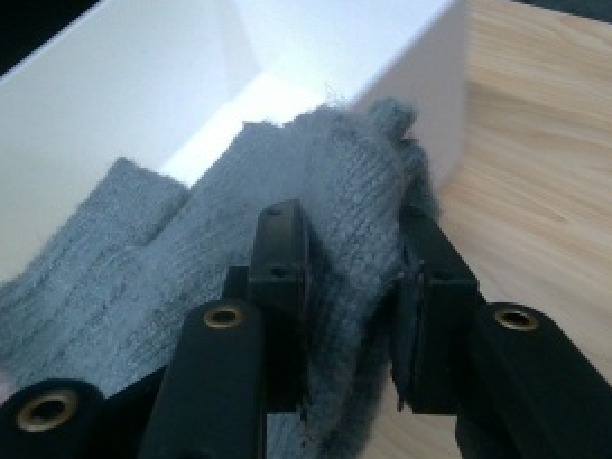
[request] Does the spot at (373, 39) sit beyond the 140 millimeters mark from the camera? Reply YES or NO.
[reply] YES
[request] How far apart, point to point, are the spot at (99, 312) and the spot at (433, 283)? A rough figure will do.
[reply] My estimate is 9 centimeters.
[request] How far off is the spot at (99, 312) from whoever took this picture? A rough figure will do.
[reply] Around 13 centimeters.
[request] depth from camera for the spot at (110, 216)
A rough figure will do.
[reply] I'd estimate 14 centimeters.
